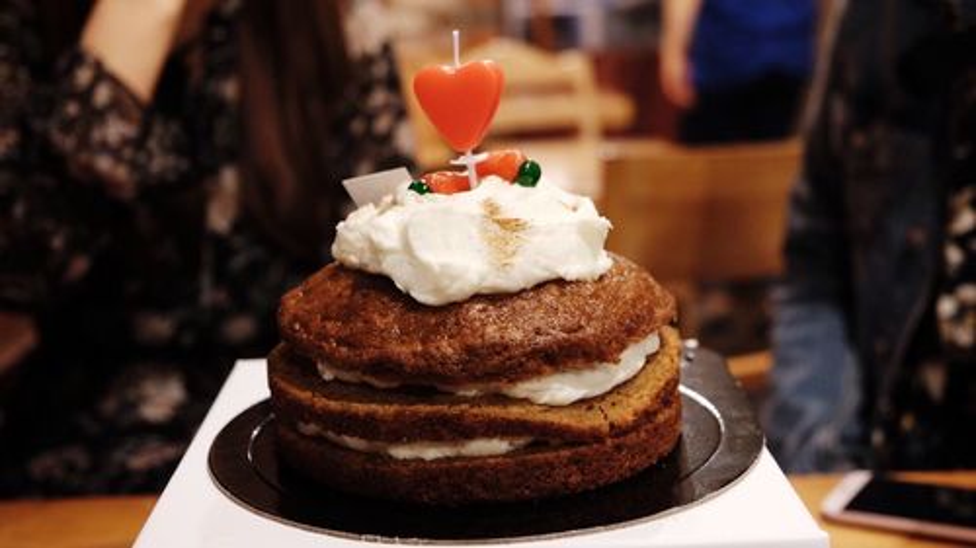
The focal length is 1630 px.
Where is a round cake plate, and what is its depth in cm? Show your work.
Position in the image: (485, 523)
Endpoints: (223, 492), (758, 453)
Apparent span = sqrt((758 - 223)**2 + (492 - 453)**2) = 536 px
Real span ~ 19.7 cm
Depth = focal length * real span / apparent span = 1630 * 19.7 / 536 = 59.9 cm
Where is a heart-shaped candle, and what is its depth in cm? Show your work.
Position in the image: (459, 100)
Endpoints: (455, 67), (467, 151)
Apparent span = sqrt((467 - 455)**2 + (151 - 67)**2) = 85 px
Real span ~ 3.2 cm
Depth = focal length * real span / apparent span = 1630 * 3.2 / 85 = 61.4 cm
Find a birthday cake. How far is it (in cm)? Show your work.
Position in the image: (477, 344)
Endpoints: (270, 355), (676, 332)
Apparent span = sqrt((676 - 270)**2 + (355 - 332)**2) = 407 px
Real span ~ 15.0 cm
Depth = focal length * real span / apparent span = 1630 * 15.0 / 407 = 60.1 cm
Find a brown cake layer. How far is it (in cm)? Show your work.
Position in the image: (467, 410)
Endpoints: (276, 406), (674, 391)
Apparent span = sqrt((674 - 276)**2 + (406 - 391)**2) = 398 px
Real span ~ 14.5 cm
Depth = focal length * real span / apparent span = 1630 * 14.5 / 398 = 59.4 cm
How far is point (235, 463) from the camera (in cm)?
62.4
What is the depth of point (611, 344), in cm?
59.7
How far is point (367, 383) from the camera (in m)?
0.605
